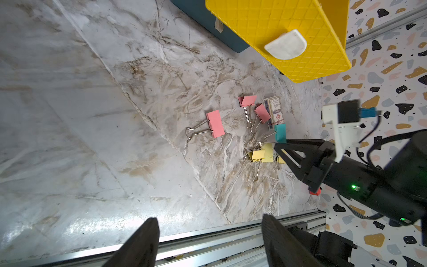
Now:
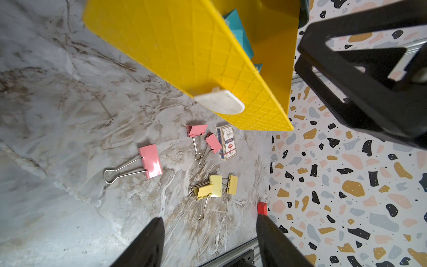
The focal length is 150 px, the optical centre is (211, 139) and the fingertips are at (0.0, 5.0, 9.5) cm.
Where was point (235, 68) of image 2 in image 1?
[302, 9]
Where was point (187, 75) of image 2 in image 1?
[262, 27]
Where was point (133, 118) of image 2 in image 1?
[200, 90]
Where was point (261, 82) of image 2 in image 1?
[323, 16]
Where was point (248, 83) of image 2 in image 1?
[311, 21]
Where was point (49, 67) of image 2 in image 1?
[152, 55]
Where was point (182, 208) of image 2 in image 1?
[240, 168]
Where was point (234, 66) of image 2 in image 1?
[302, 7]
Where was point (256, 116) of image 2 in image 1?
[314, 59]
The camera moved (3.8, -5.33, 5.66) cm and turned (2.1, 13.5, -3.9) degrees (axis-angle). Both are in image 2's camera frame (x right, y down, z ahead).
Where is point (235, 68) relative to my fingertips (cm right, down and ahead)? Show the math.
Match in image 1: (302, 9)
Lens distortion: small, but non-square pixels can throw off triangulation
Depth by eye ≈ 9.1 cm
Right of the camera ≈ 1.5 cm
Down from the camera ≈ -4.0 cm
Offset = (right, down, depth) - fingertips = (1.5, -4.0, 9.1) - (0.0, 5.0, 9.5) = (1.5, -9.0, -0.4) cm
Would the fingertips close on that exact spot? no
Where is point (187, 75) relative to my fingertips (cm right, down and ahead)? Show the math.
Match in image 1: (262, 27)
Lens distortion: small
Corrected for the turn = (262, 27) rotated by (-2.1, -13.5, 3.9) degrees = (231, 43)
Disparity in x = 231 - 187 = 44 px
Pixels from centre = 231 - 211 = 20 px
Depth = (focal length × move right - pixels from centre × move ahead) / disparity = (150 × 3.8 - 20 × 5.66) / 44 = (570 - 113.2) / 44 = 456.8 / 44 = 10.4 cm
Right of the camera ≈ -1.6 cm
Down from the camera ≈ -4.1 cm
Offset = (right, down, depth) - fingertips = (-1.6, -4.1, 10.4) - (0.0, 5.0, 9.5) = (-1.6, -9.1, 0.9) cm
Would the fingertips close on that exact spot? no
